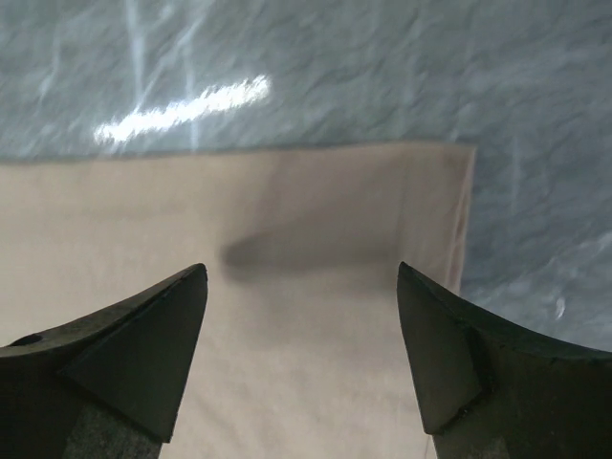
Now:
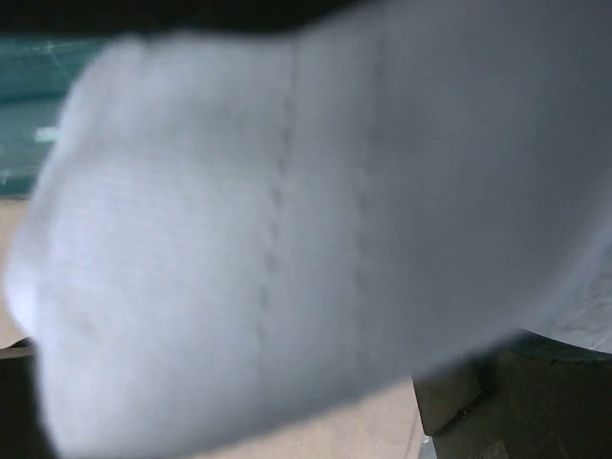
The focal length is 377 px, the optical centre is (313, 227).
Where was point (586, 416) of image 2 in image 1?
on the gripper
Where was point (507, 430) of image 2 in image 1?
on the gripper
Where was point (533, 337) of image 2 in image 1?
on the gripper
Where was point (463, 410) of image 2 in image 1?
on the gripper
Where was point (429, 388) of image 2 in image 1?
on the gripper
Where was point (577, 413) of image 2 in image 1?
on the gripper
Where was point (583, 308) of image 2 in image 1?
out of view
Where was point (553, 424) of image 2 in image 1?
on the gripper
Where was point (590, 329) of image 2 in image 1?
out of view
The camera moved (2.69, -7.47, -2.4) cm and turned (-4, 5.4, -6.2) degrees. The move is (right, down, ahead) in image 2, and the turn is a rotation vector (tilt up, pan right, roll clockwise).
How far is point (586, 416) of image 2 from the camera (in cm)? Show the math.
Match in image 1: it moves with the camera, so can't triangulate
Depth by eye ≈ 4.9 cm
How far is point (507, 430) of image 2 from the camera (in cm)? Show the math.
Match in image 1: it moves with the camera, so can't triangulate
Depth by eye ≈ 6.6 cm
